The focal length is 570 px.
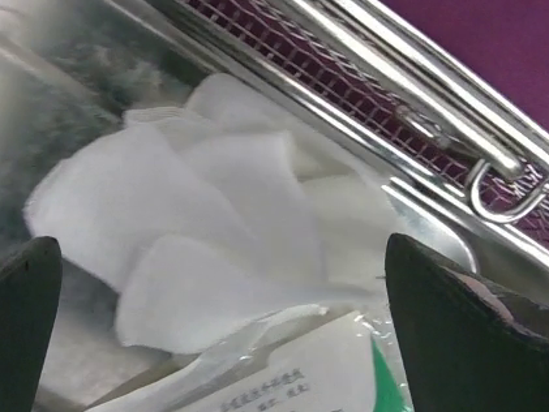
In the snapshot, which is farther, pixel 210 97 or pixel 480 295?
pixel 210 97

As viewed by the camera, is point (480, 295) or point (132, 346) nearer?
point (480, 295)

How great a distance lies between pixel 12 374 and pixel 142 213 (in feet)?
0.182

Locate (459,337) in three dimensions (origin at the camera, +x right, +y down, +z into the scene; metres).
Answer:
(0.033, 0.023, 0.105)

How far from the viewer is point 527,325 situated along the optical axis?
9.0cm

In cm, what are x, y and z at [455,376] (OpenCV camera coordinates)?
(3.3, 3.1, 10.7)

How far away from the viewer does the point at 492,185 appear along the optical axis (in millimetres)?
126

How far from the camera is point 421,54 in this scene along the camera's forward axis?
0.108 metres

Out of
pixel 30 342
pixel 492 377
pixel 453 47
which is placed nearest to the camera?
pixel 492 377

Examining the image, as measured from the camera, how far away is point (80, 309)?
0.166 meters

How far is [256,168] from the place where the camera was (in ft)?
0.498

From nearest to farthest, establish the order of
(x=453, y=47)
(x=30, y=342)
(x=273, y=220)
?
(x=30, y=342), (x=273, y=220), (x=453, y=47)

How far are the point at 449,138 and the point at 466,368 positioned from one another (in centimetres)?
4.5

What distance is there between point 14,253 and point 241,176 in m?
0.060

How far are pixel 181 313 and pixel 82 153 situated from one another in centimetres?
5.3

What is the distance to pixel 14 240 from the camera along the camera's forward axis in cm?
16.0

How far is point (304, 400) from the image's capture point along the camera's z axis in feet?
0.596

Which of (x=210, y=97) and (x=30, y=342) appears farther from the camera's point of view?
(x=210, y=97)

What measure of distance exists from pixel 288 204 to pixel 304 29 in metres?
0.058

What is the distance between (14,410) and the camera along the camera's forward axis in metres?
0.114

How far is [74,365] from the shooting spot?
170mm

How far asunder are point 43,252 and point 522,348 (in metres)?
0.102

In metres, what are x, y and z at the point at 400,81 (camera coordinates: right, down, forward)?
(0.024, -0.024, 0.109)
